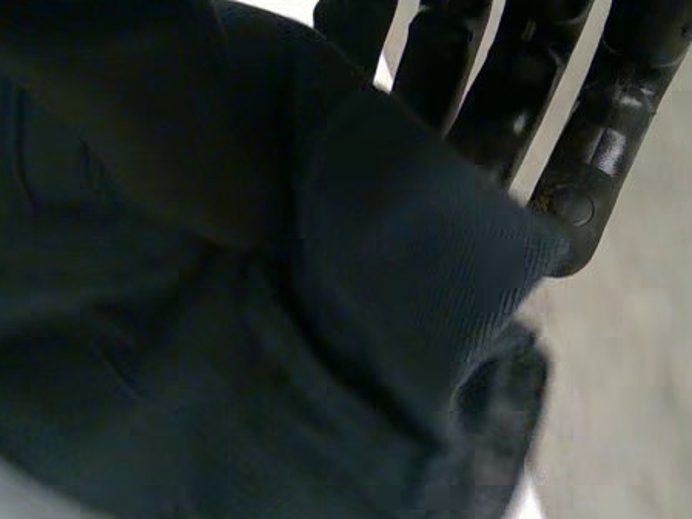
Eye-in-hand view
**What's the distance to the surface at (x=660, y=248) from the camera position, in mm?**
558

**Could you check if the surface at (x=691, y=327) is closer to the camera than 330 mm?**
no

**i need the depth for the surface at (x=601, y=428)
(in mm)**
581

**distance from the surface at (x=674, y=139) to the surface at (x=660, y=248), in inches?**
4.1

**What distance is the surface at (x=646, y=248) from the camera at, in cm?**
56.4

